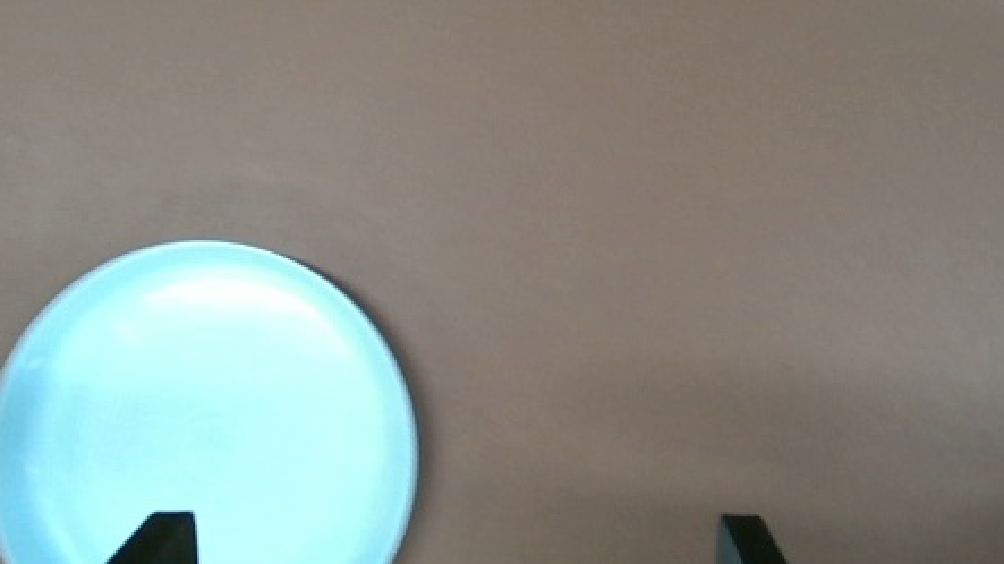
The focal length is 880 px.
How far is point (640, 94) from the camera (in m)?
0.404
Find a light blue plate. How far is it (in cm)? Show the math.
Position in the image: (200, 379)
Endpoints: (9, 357), (395, 547)
Apparent size = √((395 − 9)² + (547 − 357)²) = 430 px
Physical size ≈ 18.6 cm
Depth = focal length × physical size / apparent size = 880 × 18.6 / 430 = 38.1 cm
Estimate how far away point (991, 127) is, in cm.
40.0
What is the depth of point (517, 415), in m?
0.391
